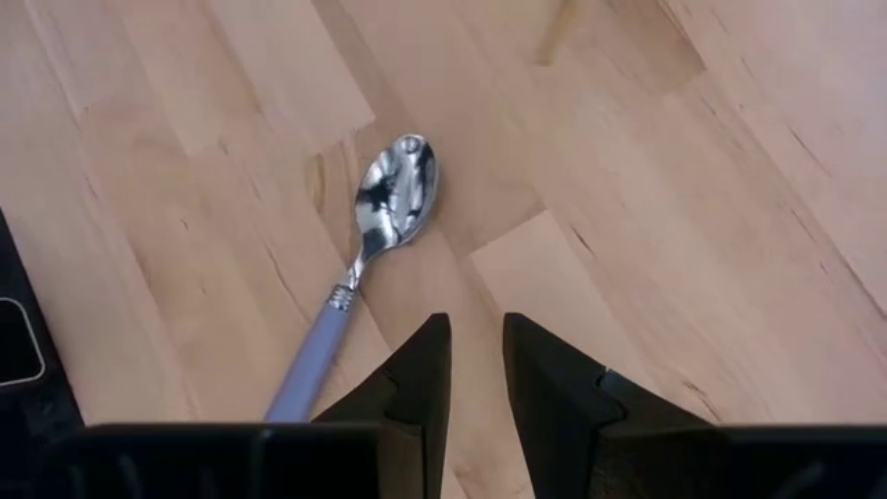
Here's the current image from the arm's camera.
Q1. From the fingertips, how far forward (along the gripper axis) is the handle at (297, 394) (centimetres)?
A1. 6.9

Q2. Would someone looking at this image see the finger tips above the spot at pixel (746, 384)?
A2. yes

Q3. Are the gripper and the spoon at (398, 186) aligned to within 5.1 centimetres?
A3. yes

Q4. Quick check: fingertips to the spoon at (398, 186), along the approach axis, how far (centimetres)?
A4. 9.5

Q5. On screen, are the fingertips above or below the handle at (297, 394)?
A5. above

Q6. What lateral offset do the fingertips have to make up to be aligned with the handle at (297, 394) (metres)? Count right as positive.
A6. -0.074

